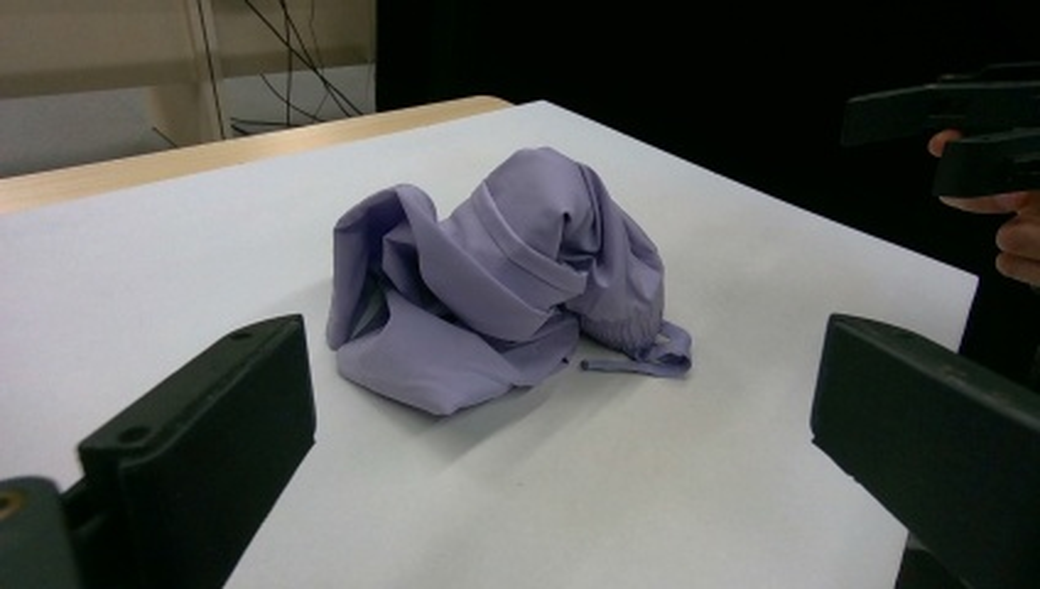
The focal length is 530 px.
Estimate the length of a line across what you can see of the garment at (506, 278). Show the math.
Real span ≈ 17.9 cm
Edges: (329, 312), (657, 250)
Apparent span = √((657 - 329)² + (312 - 250)²) = 334 px
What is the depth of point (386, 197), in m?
0.240
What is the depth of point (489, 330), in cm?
26.0
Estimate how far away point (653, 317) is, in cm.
30.3
